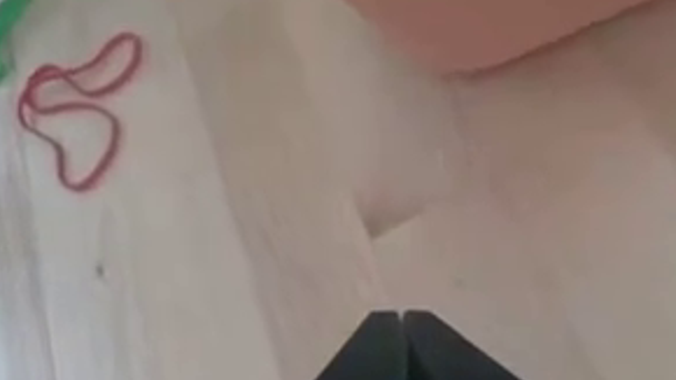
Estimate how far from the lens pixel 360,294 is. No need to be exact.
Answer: 25 cm.
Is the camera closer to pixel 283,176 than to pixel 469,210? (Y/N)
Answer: N.
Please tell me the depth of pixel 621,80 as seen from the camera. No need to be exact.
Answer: 24 cm.
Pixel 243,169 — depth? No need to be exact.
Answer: 29 cm.
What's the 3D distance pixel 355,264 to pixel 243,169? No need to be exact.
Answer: 7 cm.
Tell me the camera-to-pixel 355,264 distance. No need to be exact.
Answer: 26 cm.
